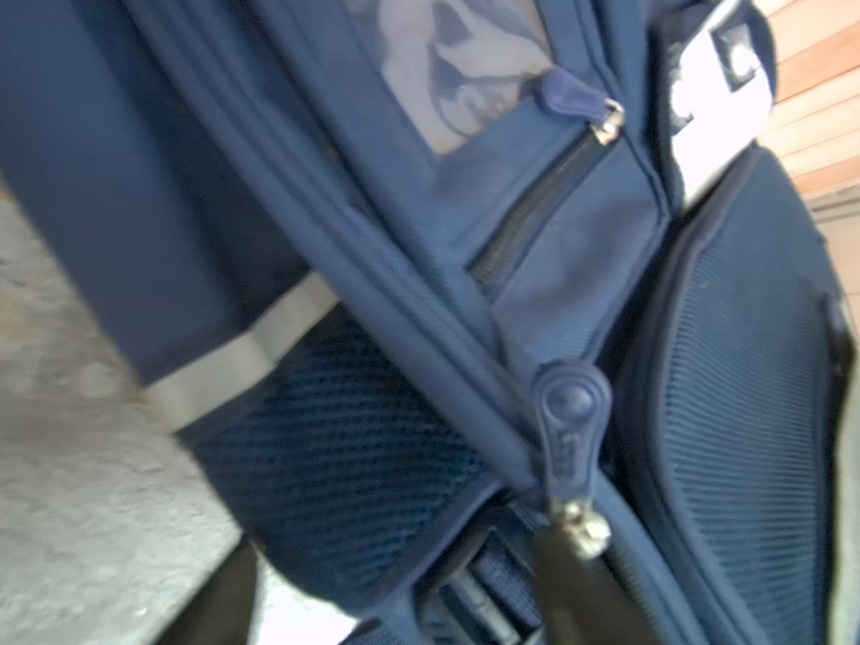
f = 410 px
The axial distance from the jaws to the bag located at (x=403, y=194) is 3.0 cm.
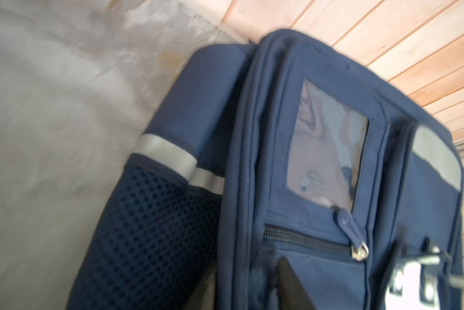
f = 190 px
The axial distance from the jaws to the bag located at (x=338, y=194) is 4.6 cm.
